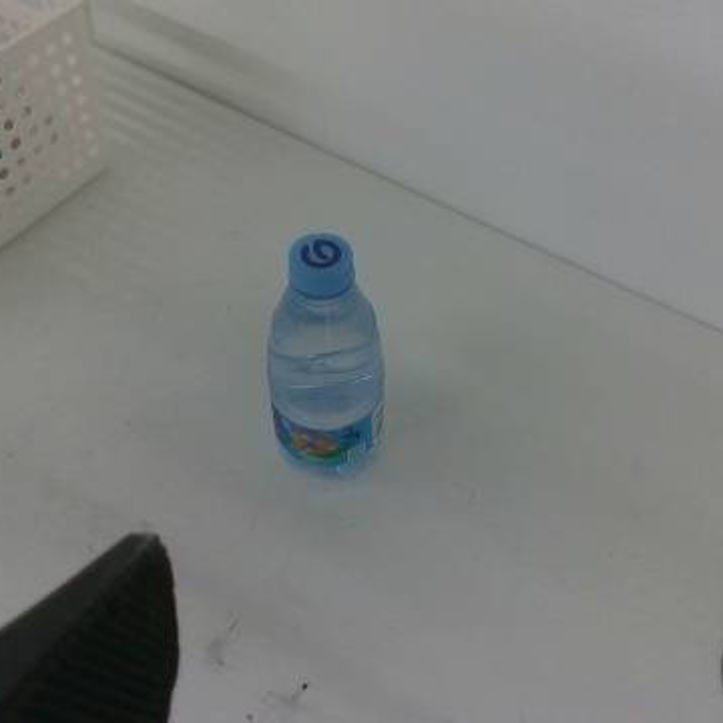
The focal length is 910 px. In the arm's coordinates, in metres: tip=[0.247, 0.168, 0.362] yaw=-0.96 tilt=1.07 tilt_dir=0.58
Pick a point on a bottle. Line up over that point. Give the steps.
Bottle: at (326, 340)
Where the gripper would land: below the image
Gap right in the image ≈ -0.035 m
Gap up in the image ≈ 0.255 m
Image right, in the arm's axes = (cos(yaw), sin(yaw)) = (cos(-0.96), sin(-0.96)) = (0.574, -0.819)
Image up, in the arm's axes = (-sin(yaw), cos(yaw)) = (0.819, 0.574)
Move = gap right × image right + gap up × image up = -0.035 × (0.574, -0.819) + 0.255 × (0.819, 0.574) = (0.189, 0.175) m
Target = tip + move = (0.247, 0.168) + (0.189, 0.175) = (0.436, 0.343) m
Length of the move = √(0.189² + 0.175²) = 0.258 m
Lined up already (within 0.02 m)? 0.258 ≥ 0.02, so no
